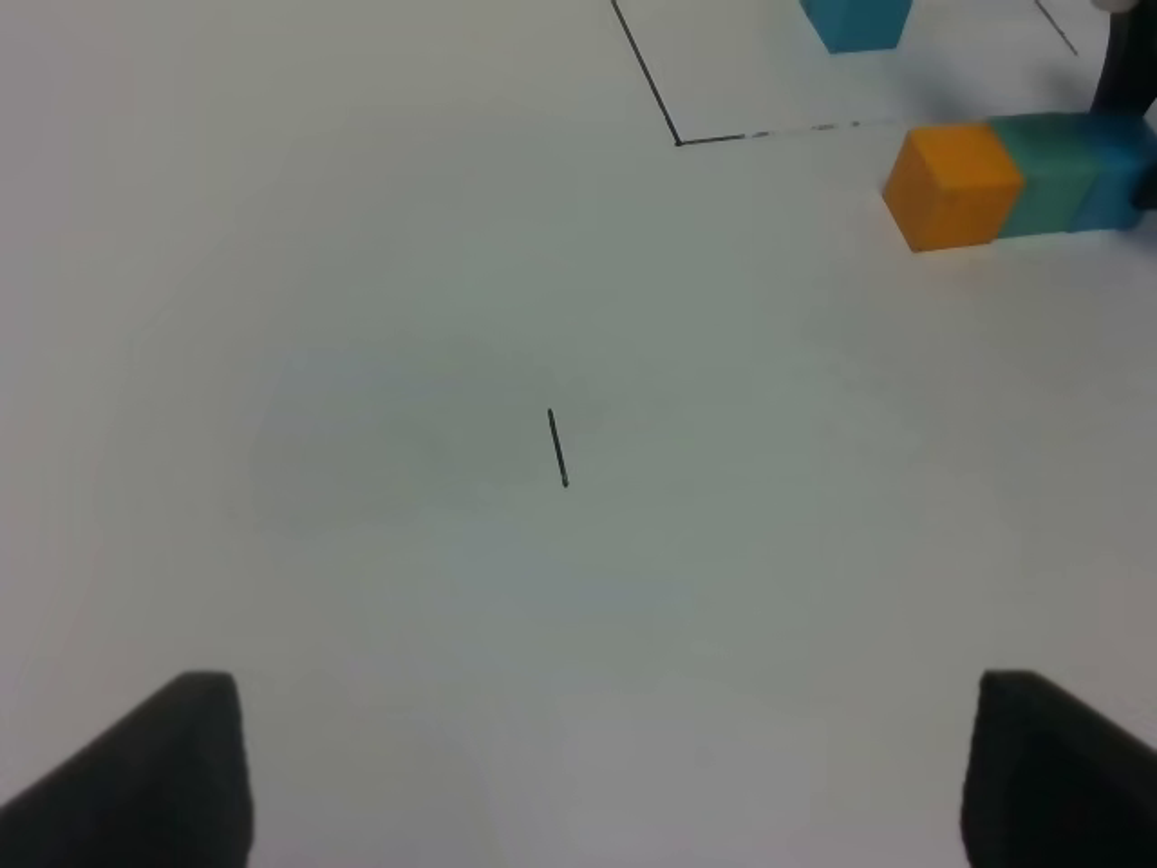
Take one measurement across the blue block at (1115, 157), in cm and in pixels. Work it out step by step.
True span ≈ 5.2 cm
Edge pixels: (1109, 229), (1120, 115)
Span in pixels = √((1120 − 1109)² + (229 − 115)²) = 115 px
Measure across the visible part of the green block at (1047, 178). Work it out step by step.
True span ≈ 5.4 cm
Edge pixels: (1043, 114), (1051, 231)
Span in pixels = √((1051 − 1043)² + (231 − 114)²) = 117 px
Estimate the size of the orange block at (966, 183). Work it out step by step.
True span ≈ 6.3 cm
Edge pixels: (884, 194), (1022, 177)
Span in pixels = √((1022 − 884)² + (194 − 177)²) = 139 px
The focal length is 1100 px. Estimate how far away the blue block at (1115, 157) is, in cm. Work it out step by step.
Depth = focal length × true span / span in pixels = 1100 × 5.2 / 115 = 49.7 cm
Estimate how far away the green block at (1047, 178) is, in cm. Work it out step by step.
Depth = focal length × true span / span in pixels = 1100 × 5.4 / 117 = 50.8 cm
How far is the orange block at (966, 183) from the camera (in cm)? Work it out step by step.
Depth = focal length × true span / span in pixels = 1100 × 6.3 / 139 = 49.9 cm
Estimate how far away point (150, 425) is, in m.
0.429
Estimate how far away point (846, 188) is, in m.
0.533
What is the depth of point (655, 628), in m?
0.393
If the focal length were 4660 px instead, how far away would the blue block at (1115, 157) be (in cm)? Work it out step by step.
Depth = focal length × true span / span in pixels = 4660 × 5.2 / 115 = 210.7 cm
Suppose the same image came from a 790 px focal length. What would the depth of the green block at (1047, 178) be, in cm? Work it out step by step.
Depth = focal length × true span / span in pixels = 790 × 5.4 / 117 = 36.5 cm
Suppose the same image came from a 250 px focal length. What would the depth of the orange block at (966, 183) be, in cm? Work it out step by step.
Depth = focal length × true span / span in pixels = 250 × 6.3 / 139 = 11.3 cm
